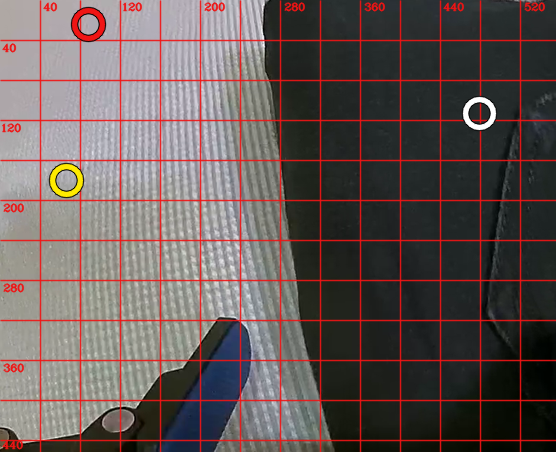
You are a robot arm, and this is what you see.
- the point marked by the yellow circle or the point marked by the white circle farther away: The point marked by the yellow circle
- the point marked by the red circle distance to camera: 9 in
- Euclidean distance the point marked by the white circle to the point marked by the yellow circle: 6 in
